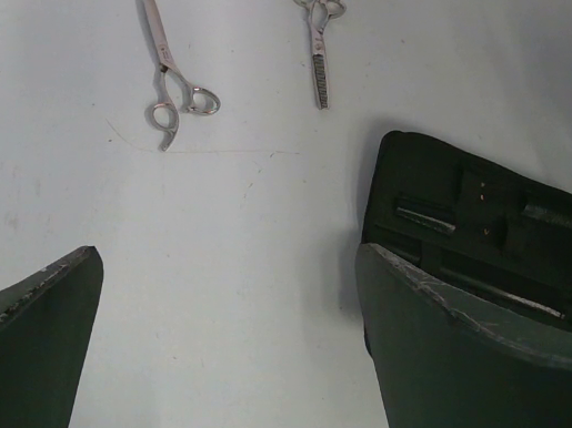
the surface at (106,234) compared to the surface at (484,179), nearer - The surface at (106,234).
the surface at (42,145) camera range - 0.341 metres.
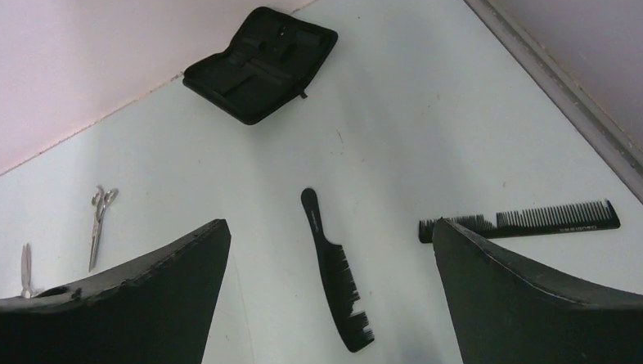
the surface at (466,344) compared to the surface at (293,352), nearer - The surface at (466,344).
the surface at (482,45) camera range - 0.462 metres.
